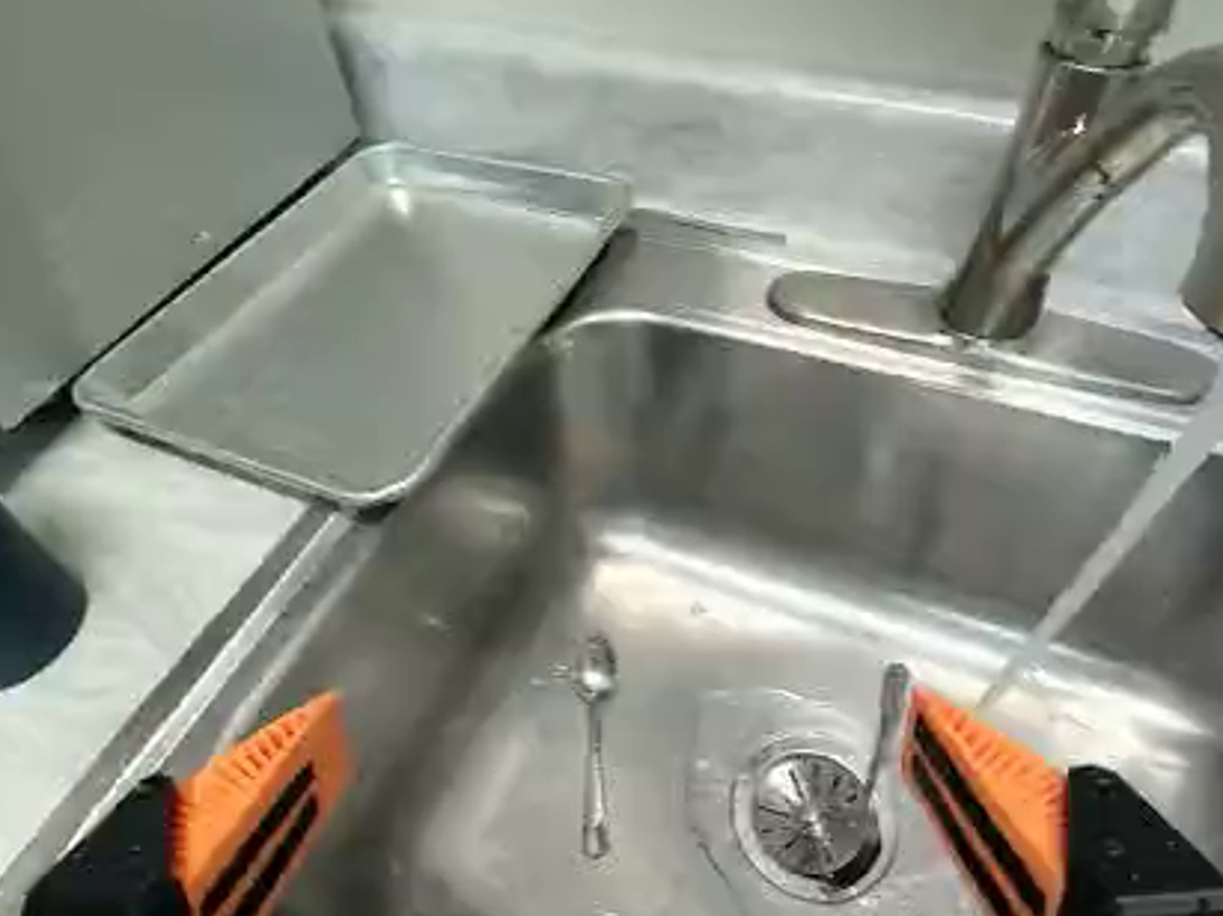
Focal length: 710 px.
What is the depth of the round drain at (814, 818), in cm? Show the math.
Actual size: about 10.1 cm
Opposite edges: (761, 873), (859, 774)
Size in the image = sqrt((859 - 761)^2 + (873 - 774)^2) = 139 px
Distance = focal length * actual size / size in the image = 710 * 10.1 / 139 = 51.6 cm
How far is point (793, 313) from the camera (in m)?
0.467
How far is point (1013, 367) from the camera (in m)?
0.429
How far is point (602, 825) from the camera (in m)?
0.500
